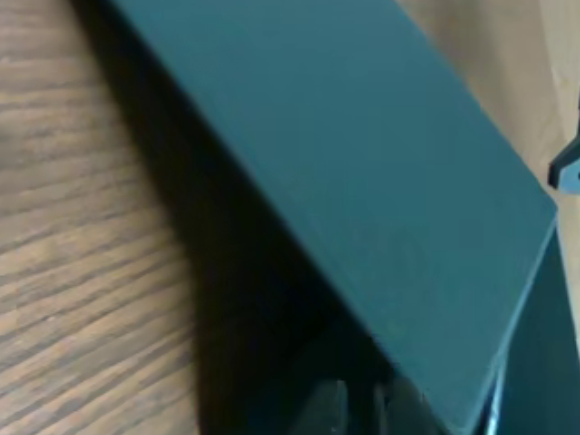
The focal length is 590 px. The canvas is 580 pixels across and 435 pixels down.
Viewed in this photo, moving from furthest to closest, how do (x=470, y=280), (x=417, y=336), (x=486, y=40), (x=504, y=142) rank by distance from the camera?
(x=486, y=40), (x=504, y=142), (x=470, y=280), (x=417, y=336)

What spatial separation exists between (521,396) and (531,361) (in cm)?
2.4

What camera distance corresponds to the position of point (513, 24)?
2.232 feet

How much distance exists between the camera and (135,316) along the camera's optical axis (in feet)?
0.56

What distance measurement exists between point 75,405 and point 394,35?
20.8cm

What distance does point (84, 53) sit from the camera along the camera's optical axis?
0.17 m

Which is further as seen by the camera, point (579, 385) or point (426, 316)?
point (579, 385)

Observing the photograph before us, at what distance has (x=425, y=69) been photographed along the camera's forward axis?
0.27 meters

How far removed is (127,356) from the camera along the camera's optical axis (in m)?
0.17

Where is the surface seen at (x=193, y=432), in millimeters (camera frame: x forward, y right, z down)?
(183, -28, 64)

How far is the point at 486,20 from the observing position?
1.848 feet

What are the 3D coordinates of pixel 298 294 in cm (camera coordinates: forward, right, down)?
(23.6, 0.4, 3.0)

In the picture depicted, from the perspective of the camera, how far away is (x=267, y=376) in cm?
21.4

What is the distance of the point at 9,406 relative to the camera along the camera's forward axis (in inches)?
5.51

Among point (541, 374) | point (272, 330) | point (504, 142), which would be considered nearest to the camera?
point (272, 330)

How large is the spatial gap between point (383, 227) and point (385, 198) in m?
0.01

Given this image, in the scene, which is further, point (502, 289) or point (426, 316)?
point (502, 289)

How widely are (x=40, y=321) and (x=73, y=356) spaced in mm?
13

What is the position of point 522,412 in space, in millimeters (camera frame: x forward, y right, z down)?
(334, 138, 115)

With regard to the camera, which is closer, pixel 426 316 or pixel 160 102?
pixel 426 316

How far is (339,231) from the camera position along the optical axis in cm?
15.5

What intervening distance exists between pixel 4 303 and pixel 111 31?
81mm

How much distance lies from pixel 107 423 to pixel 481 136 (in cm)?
20.2
